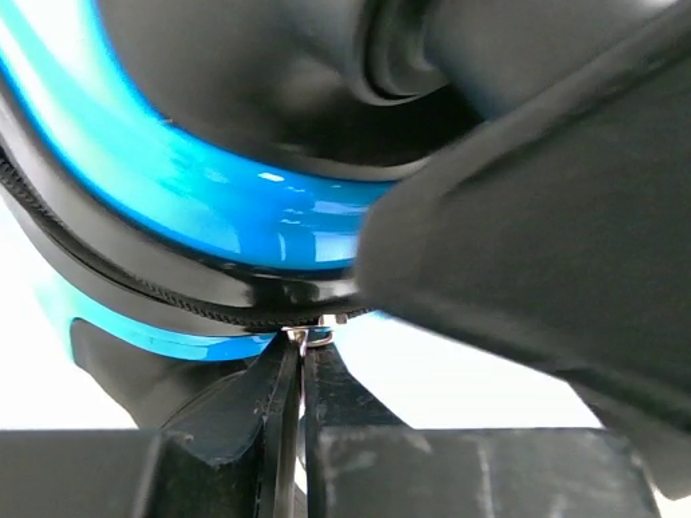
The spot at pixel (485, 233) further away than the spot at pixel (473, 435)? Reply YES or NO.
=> YES
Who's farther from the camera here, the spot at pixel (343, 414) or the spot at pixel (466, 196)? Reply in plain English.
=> The spot at pixel (343, 414), I'd say.
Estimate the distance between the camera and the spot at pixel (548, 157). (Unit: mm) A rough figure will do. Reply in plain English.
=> Around 55 mm.
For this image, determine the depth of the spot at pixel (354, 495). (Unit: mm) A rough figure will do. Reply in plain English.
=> Its depth is about 31 mm.
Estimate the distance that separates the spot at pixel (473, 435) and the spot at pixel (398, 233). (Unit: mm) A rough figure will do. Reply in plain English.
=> My estimate is 34 mm.
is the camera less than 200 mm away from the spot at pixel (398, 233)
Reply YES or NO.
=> YES
